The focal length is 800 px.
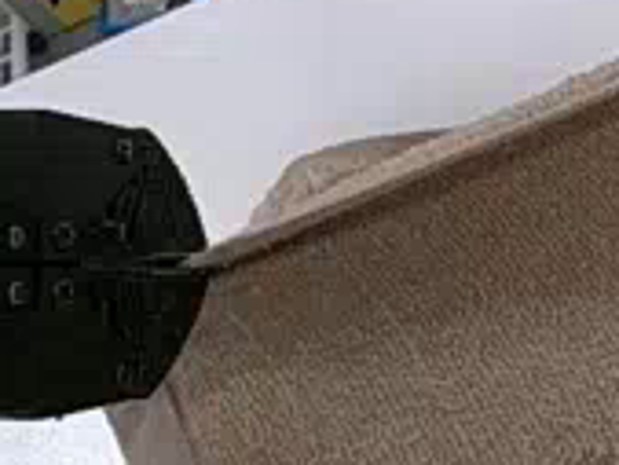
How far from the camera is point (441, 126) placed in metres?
0.256

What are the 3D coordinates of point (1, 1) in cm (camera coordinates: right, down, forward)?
(-67.3, -51.8, 197.3)

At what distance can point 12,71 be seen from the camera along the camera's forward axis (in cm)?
187.9

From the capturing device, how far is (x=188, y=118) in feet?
1.005

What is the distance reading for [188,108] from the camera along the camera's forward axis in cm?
31.0

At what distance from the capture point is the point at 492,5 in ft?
0.924

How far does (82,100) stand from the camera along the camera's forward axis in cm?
33.9

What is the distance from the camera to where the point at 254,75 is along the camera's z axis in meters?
0.307

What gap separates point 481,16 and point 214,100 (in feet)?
0.337

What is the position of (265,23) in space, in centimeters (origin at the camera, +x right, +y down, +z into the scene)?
(-1.5, -8.2, 32.5)

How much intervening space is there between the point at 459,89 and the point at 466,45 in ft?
0.070

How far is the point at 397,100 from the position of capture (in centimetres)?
27.1

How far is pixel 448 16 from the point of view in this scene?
0.941ft

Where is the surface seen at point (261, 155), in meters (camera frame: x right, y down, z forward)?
(-0.015, -0.026, 0.280)
